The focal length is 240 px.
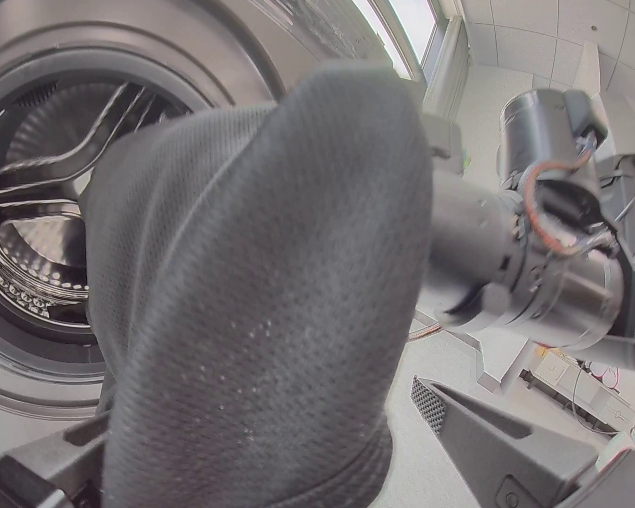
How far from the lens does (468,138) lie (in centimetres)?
198.0

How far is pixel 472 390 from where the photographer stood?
47.79 inches

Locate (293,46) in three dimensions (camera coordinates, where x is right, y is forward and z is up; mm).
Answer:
(-19, 198, 210)

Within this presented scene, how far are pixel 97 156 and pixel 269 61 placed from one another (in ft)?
1.094

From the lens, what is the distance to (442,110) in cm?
177.3

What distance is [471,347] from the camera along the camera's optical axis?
6.672ft

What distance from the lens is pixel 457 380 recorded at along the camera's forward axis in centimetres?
128.9

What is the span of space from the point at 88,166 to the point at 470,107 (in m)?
2.852

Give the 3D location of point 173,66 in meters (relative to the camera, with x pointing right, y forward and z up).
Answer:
(-0.110, 0.142, 0.153)

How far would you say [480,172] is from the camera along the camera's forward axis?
6.332 ft

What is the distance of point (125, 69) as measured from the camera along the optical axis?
117 mm

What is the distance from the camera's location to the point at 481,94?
6.227 feet

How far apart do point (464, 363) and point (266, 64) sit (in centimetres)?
206.4

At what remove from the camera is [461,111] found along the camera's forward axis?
202.0 cm

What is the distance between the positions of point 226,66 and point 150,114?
0.294 meters

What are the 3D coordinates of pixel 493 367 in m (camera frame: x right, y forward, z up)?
(1.180, 1.306, -0.726)
